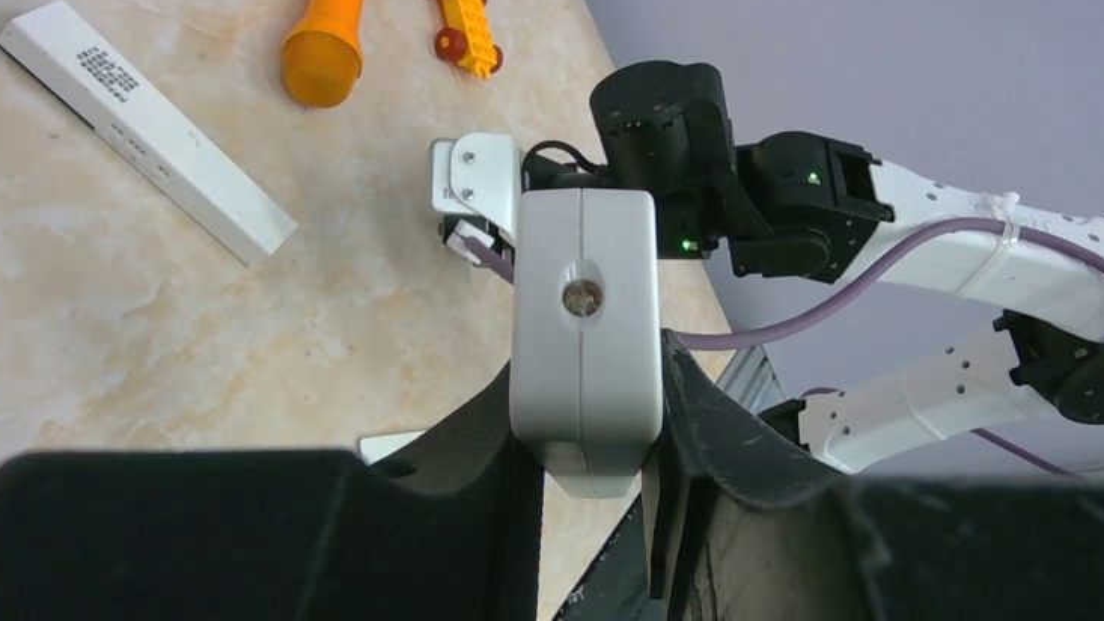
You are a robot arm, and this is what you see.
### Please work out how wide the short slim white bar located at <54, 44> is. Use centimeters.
3.4

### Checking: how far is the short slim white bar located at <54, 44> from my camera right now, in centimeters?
30.1

